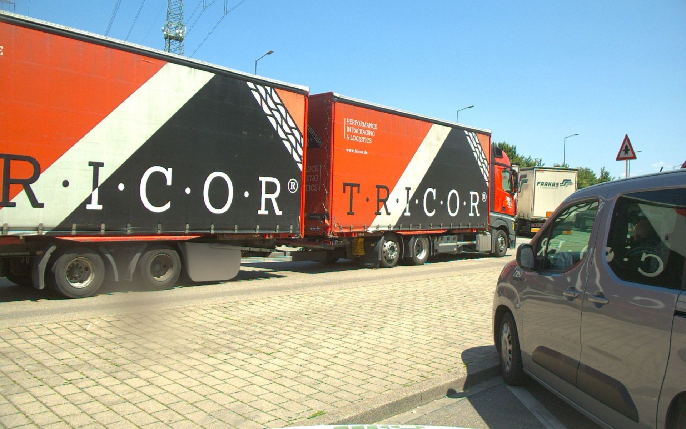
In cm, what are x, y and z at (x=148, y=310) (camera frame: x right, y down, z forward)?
(-279, 132, 803)

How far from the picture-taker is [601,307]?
3.57 meters

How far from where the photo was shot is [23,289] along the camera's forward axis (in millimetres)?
8708

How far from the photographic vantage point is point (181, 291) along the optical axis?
32.9 feet

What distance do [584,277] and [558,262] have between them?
66 cm

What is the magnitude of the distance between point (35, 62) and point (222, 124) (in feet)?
11.0

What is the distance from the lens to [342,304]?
8419 mm

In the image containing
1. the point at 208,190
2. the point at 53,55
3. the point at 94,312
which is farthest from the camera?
the point at 208,190

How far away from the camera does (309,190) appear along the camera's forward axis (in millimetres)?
13202

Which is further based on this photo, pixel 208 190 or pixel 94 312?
pixel 208 190

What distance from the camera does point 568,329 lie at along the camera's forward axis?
404 centimetres

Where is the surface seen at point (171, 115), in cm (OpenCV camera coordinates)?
(-312, -161, 1017)

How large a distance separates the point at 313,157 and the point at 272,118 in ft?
5.31

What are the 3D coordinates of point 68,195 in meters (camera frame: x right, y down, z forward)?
(-4.25, -0.22, 8.76)

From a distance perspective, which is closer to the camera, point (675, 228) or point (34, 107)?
point (675, 228)

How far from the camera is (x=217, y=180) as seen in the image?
35.7 feet

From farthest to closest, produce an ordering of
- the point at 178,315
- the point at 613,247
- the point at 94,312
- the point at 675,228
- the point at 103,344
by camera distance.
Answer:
the point at 94,312
the point at 178,315
the point at 103,344
the point at 613,247
the point at 675,228

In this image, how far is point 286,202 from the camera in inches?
480

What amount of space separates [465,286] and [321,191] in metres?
4.02

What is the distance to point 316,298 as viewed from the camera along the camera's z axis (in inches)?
347

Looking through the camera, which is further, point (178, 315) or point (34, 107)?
point (34, 107)

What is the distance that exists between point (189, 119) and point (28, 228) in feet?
10.6

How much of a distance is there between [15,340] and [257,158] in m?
6.48
